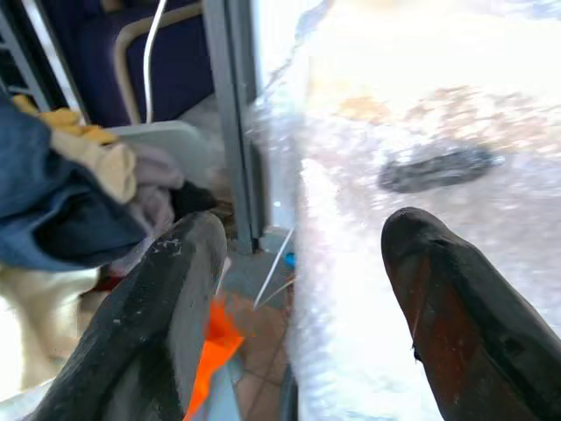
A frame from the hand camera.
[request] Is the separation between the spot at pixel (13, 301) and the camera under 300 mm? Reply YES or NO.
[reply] YES.
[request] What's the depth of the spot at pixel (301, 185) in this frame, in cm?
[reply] Approx. 23.4 cm.
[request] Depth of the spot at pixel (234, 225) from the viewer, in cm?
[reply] Approx. 104.0 cm.
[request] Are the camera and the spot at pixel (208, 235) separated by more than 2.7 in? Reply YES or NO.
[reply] YES.
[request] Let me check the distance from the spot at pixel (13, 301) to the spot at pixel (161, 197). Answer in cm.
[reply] Approx. 15.6 cm.
